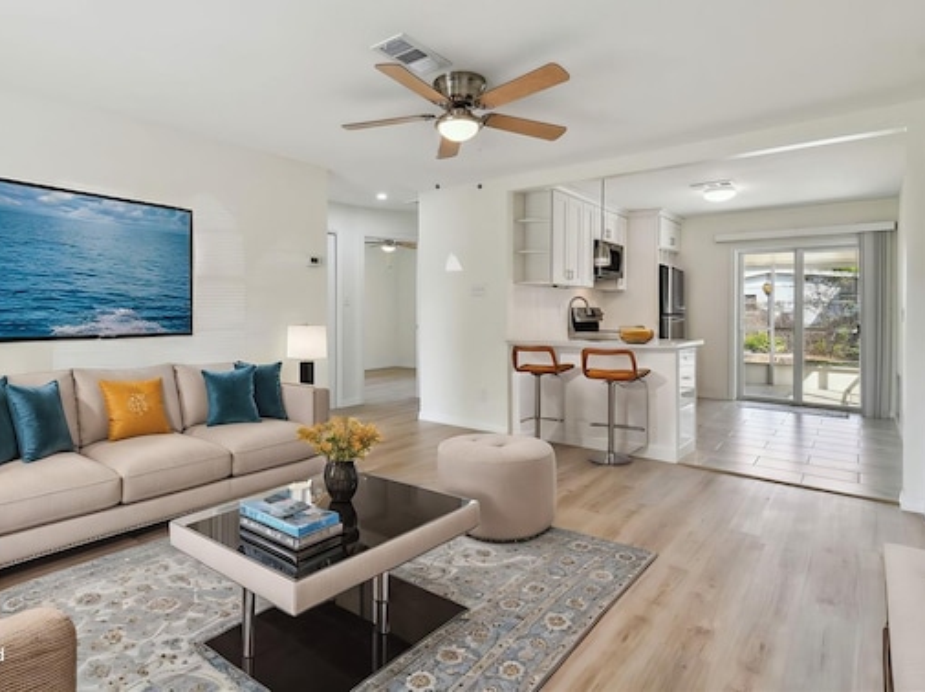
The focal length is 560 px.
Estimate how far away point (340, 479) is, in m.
2.46
